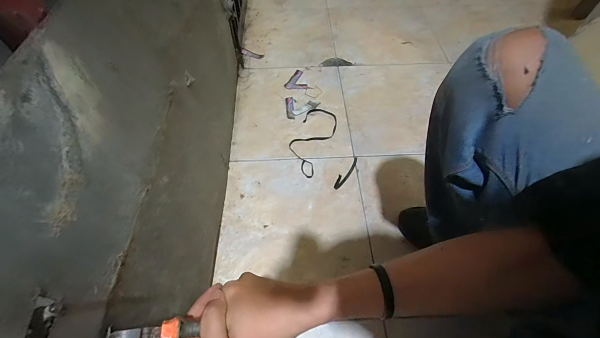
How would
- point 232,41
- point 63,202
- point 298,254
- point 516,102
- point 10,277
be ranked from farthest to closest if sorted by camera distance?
1. point 232,41
2. point 298,254
3. point 516,102
4. point 63,202
5. point 10,277

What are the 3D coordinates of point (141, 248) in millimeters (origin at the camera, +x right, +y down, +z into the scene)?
(-179, 90, 325)

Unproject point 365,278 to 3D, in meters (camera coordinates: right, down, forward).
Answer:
(0.066, 0.109, 0.288)

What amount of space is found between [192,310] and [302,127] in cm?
61.7

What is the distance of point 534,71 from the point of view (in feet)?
0.883

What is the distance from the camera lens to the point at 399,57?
3.428 feet

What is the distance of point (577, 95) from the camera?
281 millimetres

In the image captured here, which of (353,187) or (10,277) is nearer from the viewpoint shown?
(10,277)

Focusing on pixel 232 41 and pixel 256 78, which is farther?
pixel 256 78

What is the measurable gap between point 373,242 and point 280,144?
364 millimetres

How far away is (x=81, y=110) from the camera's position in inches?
9.23

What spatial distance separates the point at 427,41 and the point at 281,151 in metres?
0.766

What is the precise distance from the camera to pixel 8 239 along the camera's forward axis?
0.177 metres

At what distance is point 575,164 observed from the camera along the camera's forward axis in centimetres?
29.5

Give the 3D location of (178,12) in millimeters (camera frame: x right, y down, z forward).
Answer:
(-190, -245, 450)

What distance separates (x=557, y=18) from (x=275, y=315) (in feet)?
5.058

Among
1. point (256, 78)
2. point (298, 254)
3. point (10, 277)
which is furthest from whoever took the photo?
point (256, 78)

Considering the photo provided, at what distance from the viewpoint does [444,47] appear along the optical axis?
3.565ft

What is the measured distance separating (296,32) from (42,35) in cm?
106.2

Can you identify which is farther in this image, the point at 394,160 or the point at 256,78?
the point at 256,78

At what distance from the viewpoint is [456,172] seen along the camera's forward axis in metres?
0.338

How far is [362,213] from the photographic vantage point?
2.308 ft

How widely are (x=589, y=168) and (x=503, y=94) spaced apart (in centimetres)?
9.8
